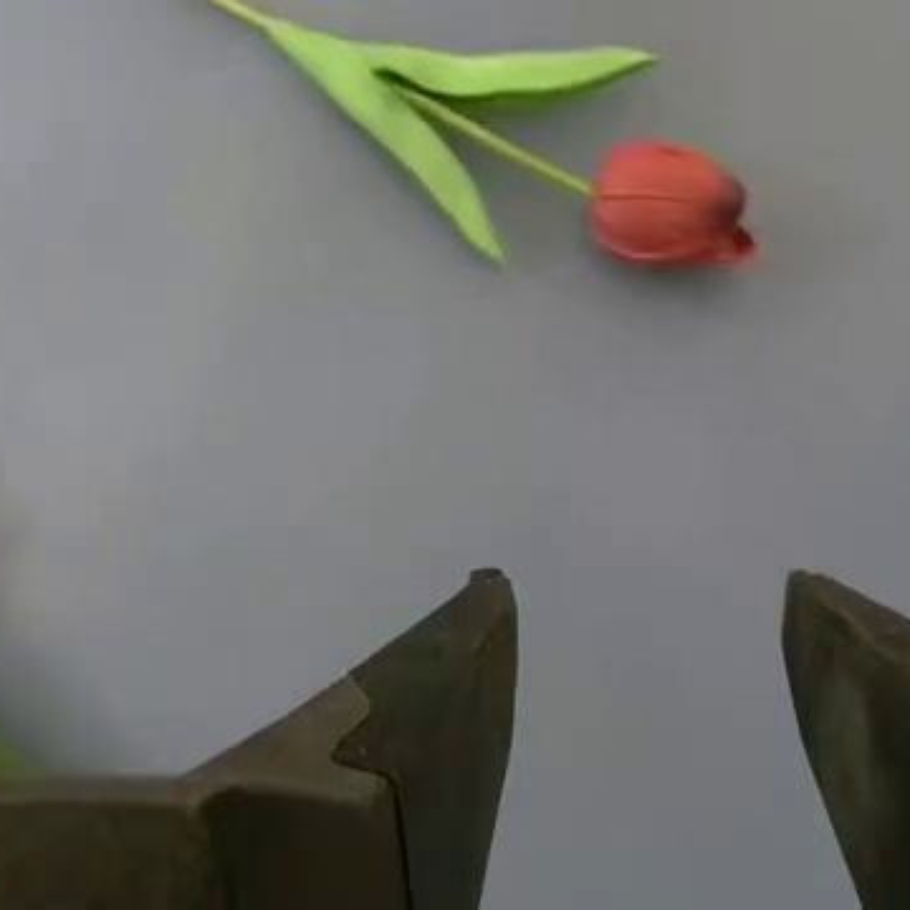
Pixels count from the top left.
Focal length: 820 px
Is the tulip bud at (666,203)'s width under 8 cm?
Yes.
